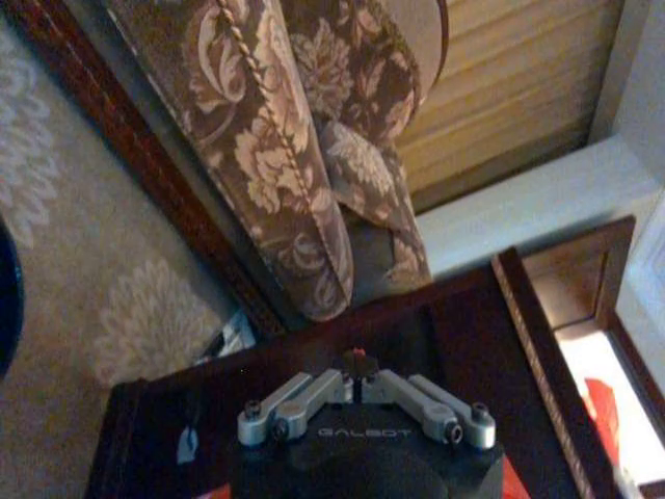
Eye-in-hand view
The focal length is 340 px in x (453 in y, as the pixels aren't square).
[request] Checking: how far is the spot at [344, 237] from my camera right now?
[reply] The spot at [344, 237] sits about 108.8 centimetres away.
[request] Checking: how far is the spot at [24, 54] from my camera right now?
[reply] The spot at [24, 54] sits about 67.8 centimetres away.
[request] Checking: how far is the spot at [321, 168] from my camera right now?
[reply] The spot at [321, 168] sits about 91.8 centimetres away.
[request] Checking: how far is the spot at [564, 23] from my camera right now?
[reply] The spot at [564, 23] sits about 234.0 centimetres away.
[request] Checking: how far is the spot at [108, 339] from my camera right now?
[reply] The spot at [108, 339] sits about 71.3 centimetres away.
